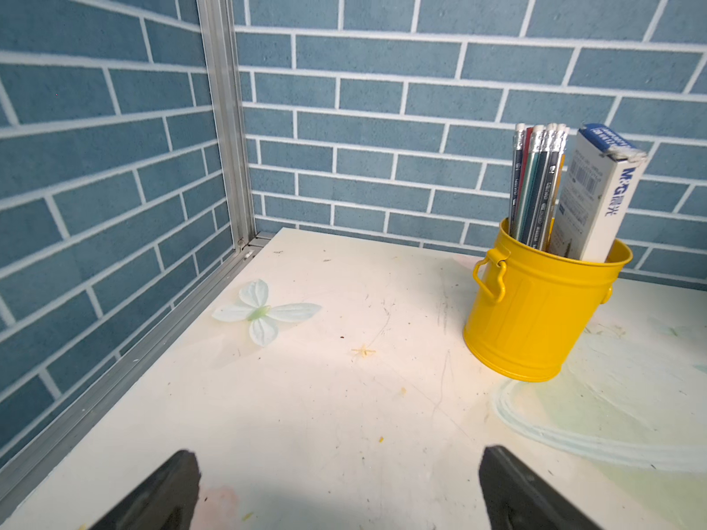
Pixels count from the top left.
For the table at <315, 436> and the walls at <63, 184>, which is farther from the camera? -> The walls lies farther out.
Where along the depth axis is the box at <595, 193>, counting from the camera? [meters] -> Roughly 0.216 meters.
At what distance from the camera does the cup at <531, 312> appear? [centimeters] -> Maybe 24.2 centimeters.
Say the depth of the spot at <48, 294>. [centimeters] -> I'd say 25.4 centimeters.
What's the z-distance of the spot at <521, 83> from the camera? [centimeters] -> Approximately 38.6 centimeters.
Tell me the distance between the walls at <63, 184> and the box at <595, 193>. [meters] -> Roughly 0.430 meters.
